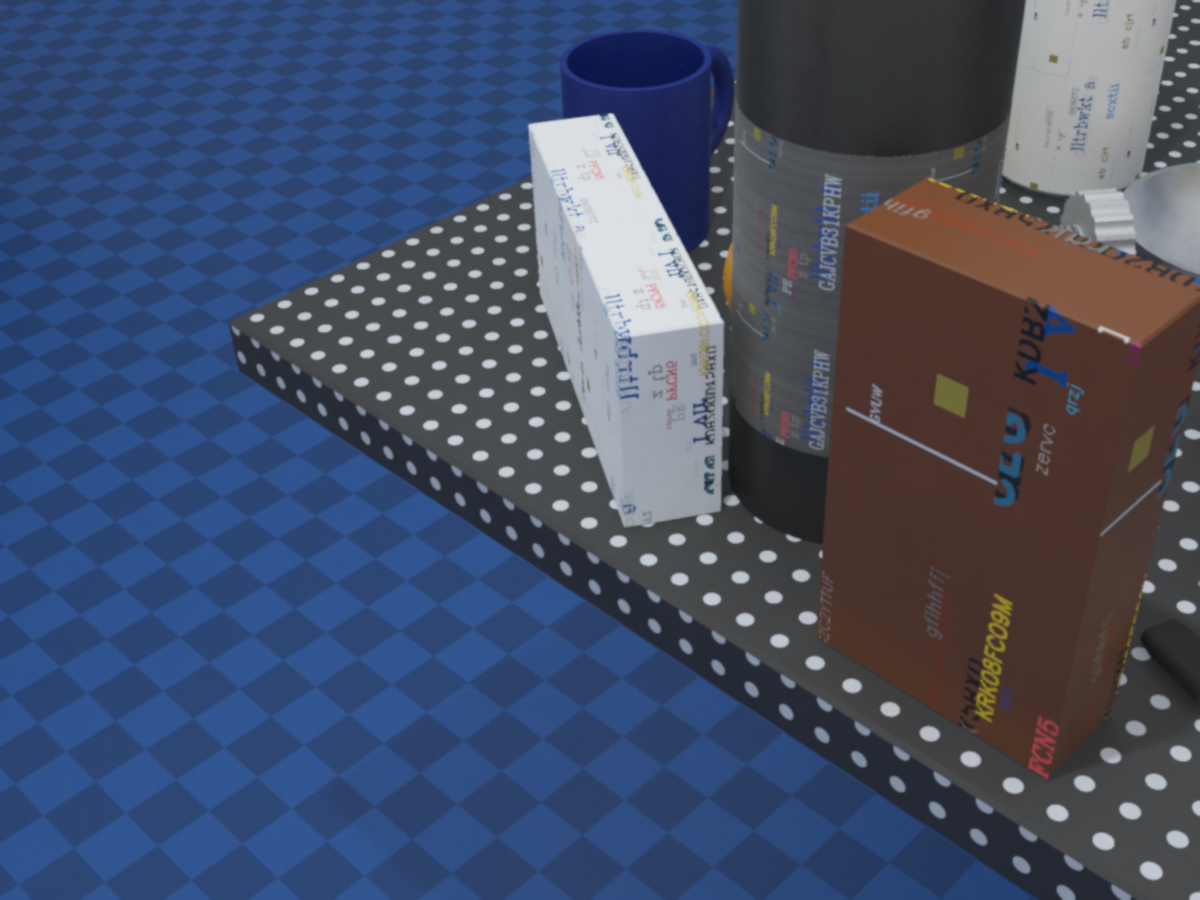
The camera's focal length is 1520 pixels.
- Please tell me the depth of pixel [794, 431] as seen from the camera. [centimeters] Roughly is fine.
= 53
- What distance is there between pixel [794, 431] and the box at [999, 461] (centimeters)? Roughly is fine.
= 12
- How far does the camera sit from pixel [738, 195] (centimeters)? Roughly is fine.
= 50
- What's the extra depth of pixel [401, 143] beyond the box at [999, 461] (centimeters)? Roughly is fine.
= 189
